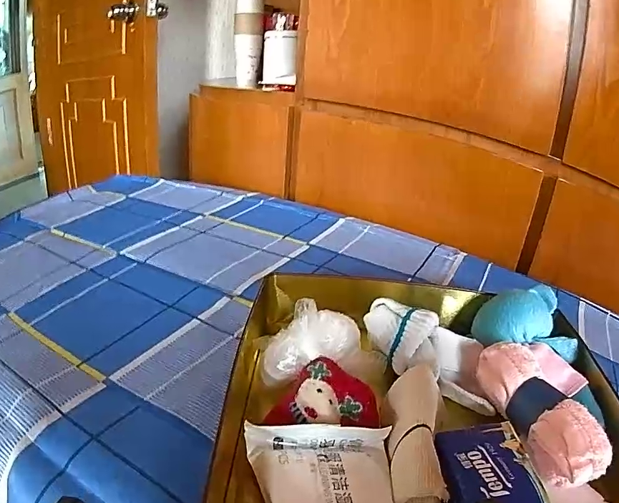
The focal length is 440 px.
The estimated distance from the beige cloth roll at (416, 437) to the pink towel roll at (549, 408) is 9.7 centimeters.
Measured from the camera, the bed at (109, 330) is 36.4 centimeters away.
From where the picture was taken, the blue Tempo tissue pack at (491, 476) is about 19.9 centimeters away.
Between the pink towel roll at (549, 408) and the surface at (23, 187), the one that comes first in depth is the pink towel roll at (549, 408).
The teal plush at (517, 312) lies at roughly 32.9 centimeters from the camera.
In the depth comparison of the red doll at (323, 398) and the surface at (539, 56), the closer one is the red doll at (323, 398).
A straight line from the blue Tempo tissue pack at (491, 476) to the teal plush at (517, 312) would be 16.4 centimeters long.
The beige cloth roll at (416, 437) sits 22.9 centimeters from the camera.
